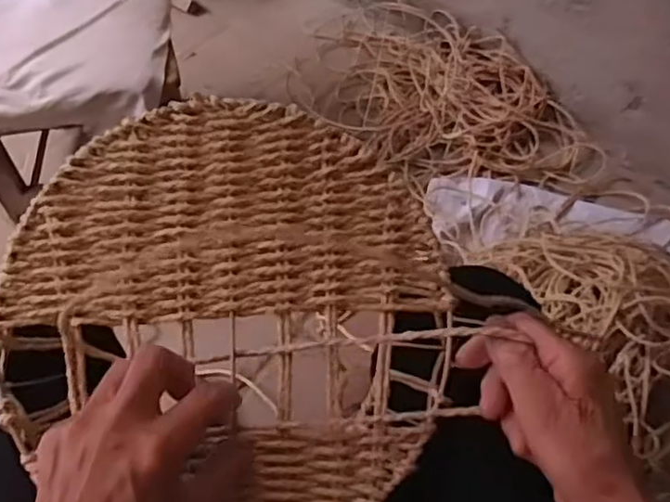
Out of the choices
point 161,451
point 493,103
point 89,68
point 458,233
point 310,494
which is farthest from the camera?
point 493,103

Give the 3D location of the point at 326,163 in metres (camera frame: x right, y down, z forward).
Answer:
(-0.006, -0.058, 0.440)

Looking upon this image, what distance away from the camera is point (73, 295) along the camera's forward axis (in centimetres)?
40.1

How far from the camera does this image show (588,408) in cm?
35.3

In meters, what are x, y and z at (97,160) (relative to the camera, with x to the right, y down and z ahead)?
(-0.152, -0.058, 0.416)

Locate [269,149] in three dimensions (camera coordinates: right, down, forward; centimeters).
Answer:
(-4.4, -6.7, 43.3)

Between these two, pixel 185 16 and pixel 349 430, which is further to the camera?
pixel 185 16

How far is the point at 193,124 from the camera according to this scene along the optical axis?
16.91 inches

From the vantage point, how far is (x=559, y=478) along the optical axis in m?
0.35

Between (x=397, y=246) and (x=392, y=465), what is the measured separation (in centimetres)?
13.7

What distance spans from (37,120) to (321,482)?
703 mm

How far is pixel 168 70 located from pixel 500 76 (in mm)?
682

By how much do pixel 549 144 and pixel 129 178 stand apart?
106.5cm

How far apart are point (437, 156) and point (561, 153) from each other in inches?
9.17

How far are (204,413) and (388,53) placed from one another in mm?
1176

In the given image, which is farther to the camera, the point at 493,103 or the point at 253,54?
the point at 253,54

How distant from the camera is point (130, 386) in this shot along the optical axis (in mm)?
338

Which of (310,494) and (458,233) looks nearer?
(310,494)

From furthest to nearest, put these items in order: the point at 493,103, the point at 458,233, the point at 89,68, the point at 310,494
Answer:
the point at 493,103 > the point at 458,233 > the point at 89,68 > the point at 310,494

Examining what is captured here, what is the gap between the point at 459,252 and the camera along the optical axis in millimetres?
1090

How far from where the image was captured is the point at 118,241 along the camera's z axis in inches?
16.17

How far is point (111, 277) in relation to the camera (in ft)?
1.33

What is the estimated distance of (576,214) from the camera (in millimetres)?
1185
